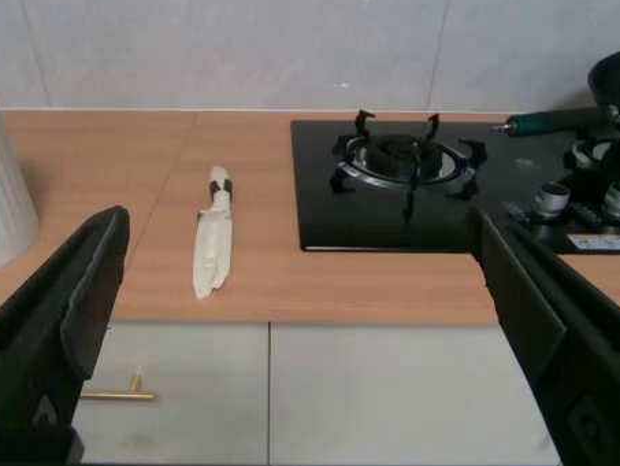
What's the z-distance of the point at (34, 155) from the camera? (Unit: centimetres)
66.8 cm
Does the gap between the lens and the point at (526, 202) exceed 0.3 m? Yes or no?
yes
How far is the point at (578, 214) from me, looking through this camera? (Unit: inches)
24.2 in
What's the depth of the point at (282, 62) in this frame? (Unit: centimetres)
91.0 cm
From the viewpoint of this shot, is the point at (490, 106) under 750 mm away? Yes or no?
no
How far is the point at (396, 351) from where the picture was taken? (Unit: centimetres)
53.9 cm
